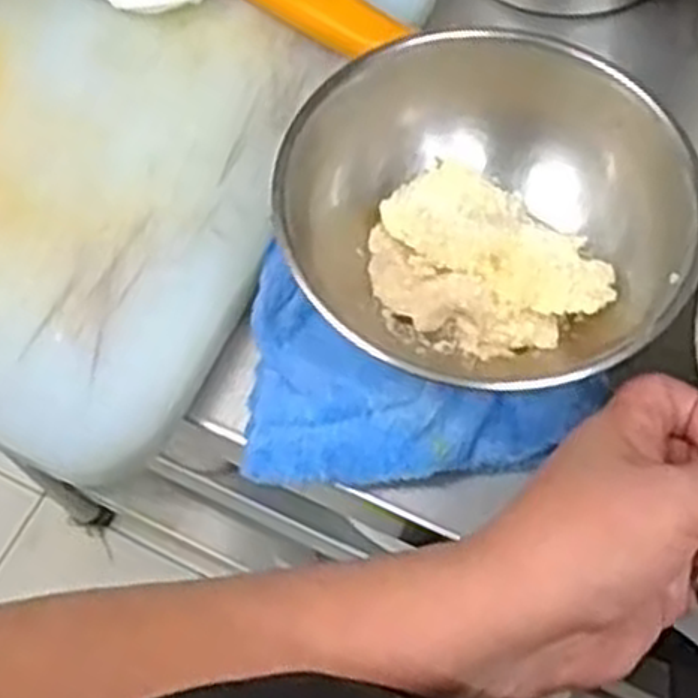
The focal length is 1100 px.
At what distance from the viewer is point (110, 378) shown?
0.480 m

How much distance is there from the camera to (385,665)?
32.5cm

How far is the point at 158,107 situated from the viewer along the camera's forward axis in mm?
542

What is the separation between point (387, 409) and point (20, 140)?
0.761 ft

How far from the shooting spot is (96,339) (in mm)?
489

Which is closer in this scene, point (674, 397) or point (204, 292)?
point (674, 397)

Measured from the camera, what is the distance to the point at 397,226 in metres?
0.482

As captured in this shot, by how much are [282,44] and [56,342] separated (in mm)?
192

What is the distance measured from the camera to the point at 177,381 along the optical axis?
48.8cm

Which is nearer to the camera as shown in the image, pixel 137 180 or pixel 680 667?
pixel 680 667

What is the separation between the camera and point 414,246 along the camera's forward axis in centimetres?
47.6

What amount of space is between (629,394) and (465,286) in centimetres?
9.9

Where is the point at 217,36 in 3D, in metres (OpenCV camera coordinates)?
(-0.068, -0.162, 0.561)

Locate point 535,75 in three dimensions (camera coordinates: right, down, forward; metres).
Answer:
(0.078, -0.114, 0.447)

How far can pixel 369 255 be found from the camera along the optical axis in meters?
0.483

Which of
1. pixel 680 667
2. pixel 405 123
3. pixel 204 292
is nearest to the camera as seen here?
pixel 680 667

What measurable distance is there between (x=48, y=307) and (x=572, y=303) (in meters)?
0.232

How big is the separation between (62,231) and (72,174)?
32mm

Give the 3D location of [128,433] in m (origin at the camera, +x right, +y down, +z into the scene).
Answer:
(-0.094, 0.036, 0.477)

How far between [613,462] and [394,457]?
0.120m

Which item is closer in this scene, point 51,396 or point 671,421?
point 671,421

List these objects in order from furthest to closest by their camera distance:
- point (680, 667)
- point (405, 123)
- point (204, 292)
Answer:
point (204, 292) → point (405, 123) → point (680, 667)

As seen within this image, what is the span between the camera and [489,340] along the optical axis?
0.470m
